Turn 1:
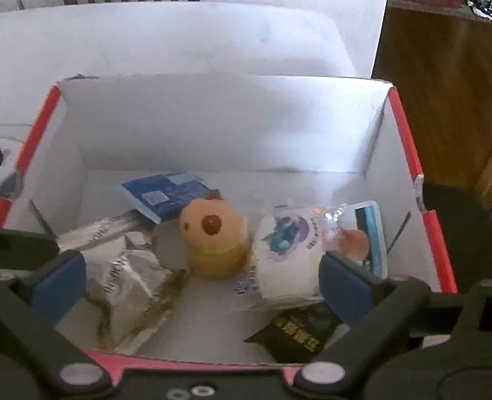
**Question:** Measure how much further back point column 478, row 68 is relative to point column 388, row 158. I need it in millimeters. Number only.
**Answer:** 1507

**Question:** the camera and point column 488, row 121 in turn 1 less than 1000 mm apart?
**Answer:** no

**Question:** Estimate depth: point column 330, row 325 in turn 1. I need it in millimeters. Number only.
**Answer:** 272

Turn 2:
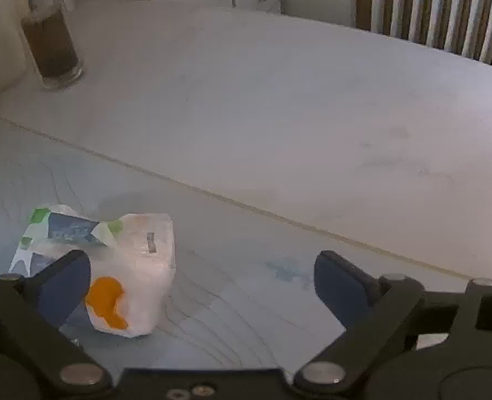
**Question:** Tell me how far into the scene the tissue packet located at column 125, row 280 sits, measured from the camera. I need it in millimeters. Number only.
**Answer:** 242

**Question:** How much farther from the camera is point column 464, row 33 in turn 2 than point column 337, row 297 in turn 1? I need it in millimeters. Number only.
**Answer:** 801

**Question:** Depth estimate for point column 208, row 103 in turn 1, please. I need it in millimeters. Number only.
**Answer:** 323

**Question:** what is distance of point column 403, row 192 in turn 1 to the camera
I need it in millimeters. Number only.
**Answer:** 277

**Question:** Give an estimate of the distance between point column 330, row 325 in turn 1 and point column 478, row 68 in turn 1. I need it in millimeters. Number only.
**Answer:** 2081

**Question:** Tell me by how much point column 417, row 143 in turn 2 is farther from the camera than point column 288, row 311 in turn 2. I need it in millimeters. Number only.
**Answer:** 89

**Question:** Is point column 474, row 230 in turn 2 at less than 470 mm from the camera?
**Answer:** yes

